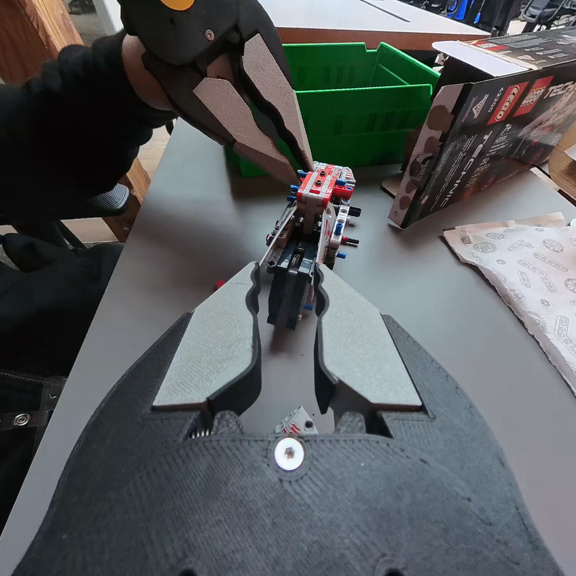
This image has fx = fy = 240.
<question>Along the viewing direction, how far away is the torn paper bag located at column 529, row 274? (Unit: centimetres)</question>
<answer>23.8 centimetres</answer>
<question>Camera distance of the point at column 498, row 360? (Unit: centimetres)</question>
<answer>20.3 centimetres</answer>
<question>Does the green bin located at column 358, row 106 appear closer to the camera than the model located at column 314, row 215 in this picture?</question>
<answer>nope</answer>
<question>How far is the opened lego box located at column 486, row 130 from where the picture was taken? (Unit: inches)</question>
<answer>9.3 inches</answer>
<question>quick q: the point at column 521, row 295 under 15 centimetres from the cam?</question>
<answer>nope</answer>
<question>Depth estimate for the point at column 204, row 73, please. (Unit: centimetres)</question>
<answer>16.8 centimetres</answer>
